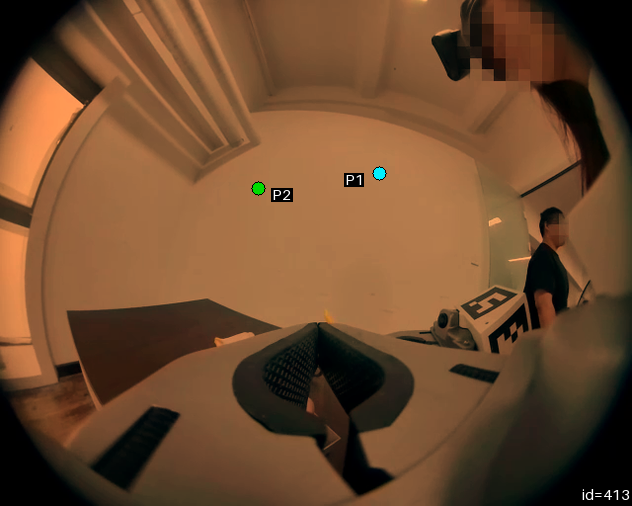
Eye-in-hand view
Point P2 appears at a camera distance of 40.4 inches.
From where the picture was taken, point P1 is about 39.4 inches away.
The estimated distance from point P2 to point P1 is 36.3 inches.
